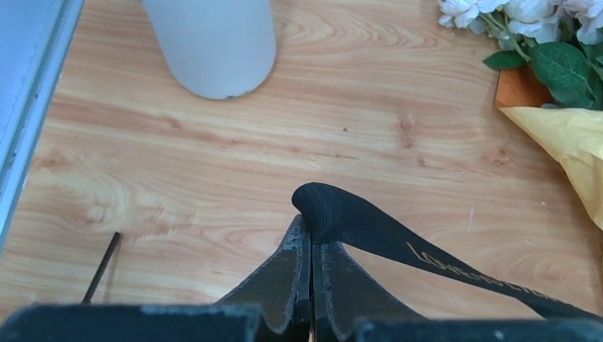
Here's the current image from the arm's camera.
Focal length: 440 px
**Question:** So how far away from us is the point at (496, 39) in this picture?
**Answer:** 427 millimetres

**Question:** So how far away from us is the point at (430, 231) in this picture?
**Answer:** 375 millimetres

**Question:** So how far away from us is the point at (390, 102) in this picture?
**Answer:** 406 millimetres

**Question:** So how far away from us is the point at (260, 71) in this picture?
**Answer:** 380 millimetres

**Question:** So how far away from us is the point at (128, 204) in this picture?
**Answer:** 375 millimetres

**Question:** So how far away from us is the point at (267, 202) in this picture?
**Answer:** 378 millimetres

